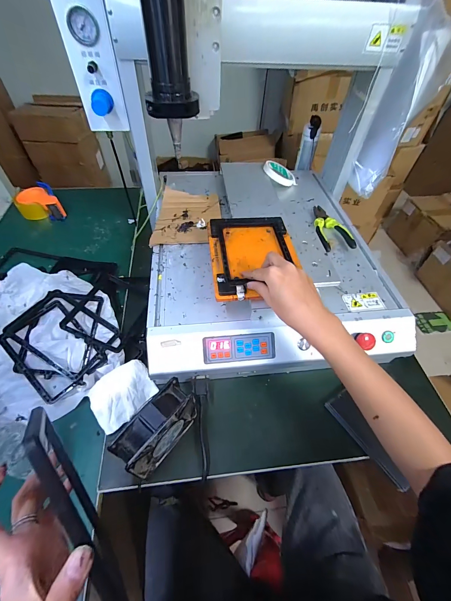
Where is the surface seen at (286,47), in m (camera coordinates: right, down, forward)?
(0.125, -0.516, 0.541)

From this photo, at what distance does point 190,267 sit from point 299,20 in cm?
52.2

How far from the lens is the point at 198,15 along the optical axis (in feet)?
1.195

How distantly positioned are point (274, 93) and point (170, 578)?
7.710 ft

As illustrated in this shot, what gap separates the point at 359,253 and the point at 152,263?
0.427m

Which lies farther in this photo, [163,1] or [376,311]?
[376,311]

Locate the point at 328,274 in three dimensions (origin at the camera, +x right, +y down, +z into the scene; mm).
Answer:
(178, -44, 459)

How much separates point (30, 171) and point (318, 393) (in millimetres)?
2250

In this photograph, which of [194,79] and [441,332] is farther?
[441,332]

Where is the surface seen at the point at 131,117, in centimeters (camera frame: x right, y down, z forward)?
(-18.7, -36.3, 52.6)

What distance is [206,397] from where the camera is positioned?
45.9cm

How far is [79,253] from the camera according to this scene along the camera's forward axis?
0.712 meters

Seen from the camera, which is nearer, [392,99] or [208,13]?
[208,13]

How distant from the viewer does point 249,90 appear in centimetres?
174.2

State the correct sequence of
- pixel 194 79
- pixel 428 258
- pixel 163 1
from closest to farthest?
pixel 163 1
pixel 194 79
pixel 428 258

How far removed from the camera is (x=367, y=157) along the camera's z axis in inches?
24.48

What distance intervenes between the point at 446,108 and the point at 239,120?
1.567 meters

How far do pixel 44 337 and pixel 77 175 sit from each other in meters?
1.582

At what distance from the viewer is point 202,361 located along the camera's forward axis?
0.428 metres

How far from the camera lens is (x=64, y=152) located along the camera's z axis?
5.363 feet

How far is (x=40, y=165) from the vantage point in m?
1.699

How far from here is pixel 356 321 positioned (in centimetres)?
45.3

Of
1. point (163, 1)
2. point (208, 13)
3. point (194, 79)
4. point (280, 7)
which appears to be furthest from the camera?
point (280, 7)
